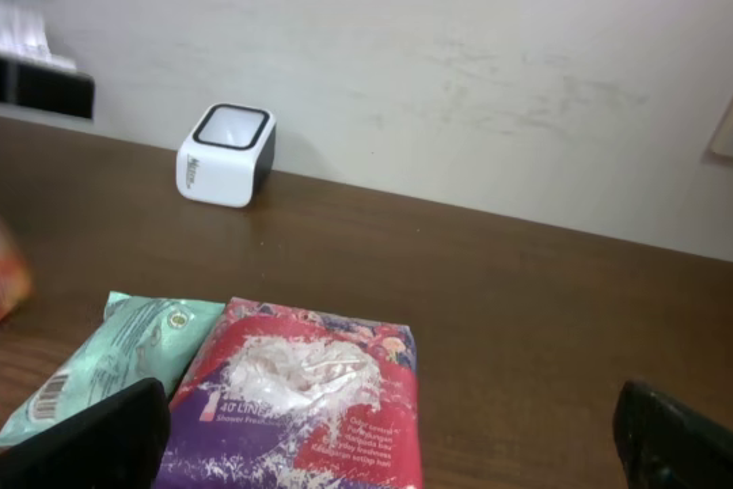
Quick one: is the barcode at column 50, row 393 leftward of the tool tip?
Yep.
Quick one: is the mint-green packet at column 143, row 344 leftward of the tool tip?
Yep.
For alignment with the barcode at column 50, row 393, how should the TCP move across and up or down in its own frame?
In the gripper's own frame, pointing the fingers straight at the barcode at column 50, row 393 calls for a shift of 18.0cm to the left and 9.9cm down.
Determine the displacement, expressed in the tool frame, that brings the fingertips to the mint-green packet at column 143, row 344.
It's 14.9cm to the left, 9.6cm down and 14.4cm forward.
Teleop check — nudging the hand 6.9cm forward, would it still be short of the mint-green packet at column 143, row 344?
Yep.
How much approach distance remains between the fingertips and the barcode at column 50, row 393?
Still 10.6cm.
